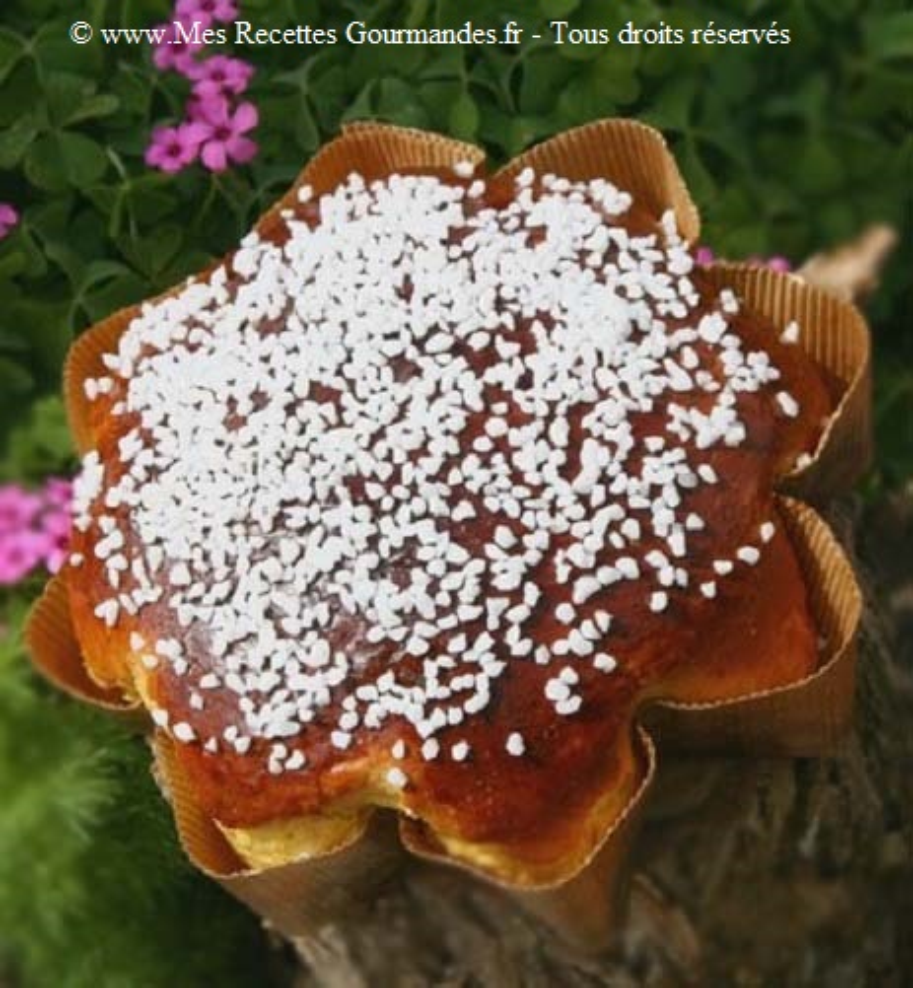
Judging by the image, how wide do you think the pink flower located at [225, 133] is?
Answer: 2.0 cm
distance from camera to the baked cake?
A) 68.0 cm
B) 43.3 cm
C) 106.9 cm
Answer: A) 68.0 cm
Test: the brown paper baking mold located at [667, 724] width greater than 30 cm?
A) Yes
B) No
Answer: B) No
From this vantage point, how far off is the pastry in paper mold located at [673, 706]?
A) 196.4 cm
B) 67.0 cm
C) 39.2 cm
D) 114.7 cm
Answer: B) 67.0 cm
Would a ruler show the pastry in paper mold located at [673, 706] as wider than 12 cm?
A) No
B) Yes
Answer: B) Yes
